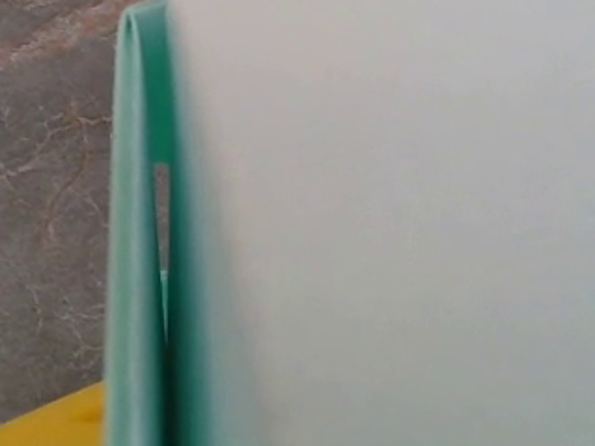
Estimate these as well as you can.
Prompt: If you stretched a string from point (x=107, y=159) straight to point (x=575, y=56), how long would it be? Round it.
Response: 6in

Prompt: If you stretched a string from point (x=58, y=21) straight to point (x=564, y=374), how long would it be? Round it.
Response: 7in

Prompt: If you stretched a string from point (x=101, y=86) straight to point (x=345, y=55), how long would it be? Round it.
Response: 6in

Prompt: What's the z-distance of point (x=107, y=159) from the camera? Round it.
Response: 8in

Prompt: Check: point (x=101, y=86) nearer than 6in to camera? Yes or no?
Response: no

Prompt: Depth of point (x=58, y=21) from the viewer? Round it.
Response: 8in

